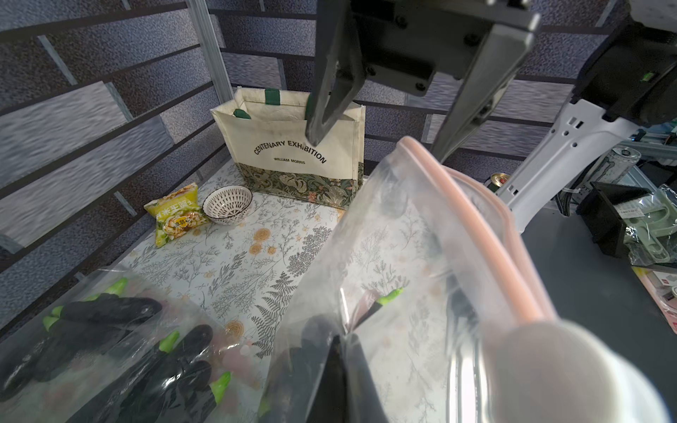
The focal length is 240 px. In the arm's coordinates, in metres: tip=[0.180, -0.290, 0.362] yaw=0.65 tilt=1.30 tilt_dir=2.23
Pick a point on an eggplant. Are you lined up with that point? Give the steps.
Eggplant: at (99, 410)
Where the gripper would land if lowered vertically: below the picture
Error right in the picture ≈ -0.339 m
Error up in the picture ≈ 0.029 m
Picture right, in the arm's axes = (cos(yaw), sin(yaw)) = (cos(0.65), sin(0.65)) = (0.796, 0.605)
Picture up, in the arm's axes = (-sin(yaw), cos(yaw)) = (-0.605, 0.796)
Move = error right · picture right + error up · picture up = -0.339 · (0.796, 0.605) + 0.029 · (-0.605, 0.796) = (-0.287, -0.182) m
Target = tip + move = (0.180, -0.290) + (-0.287, -0.182) = (-0.107, -0.472) m
Length of the move = √((-0.287)² + (-0.182)²) = 0.340 m
Lined up (within 0.02 m)? 0.340 ≥ 0.02, so no
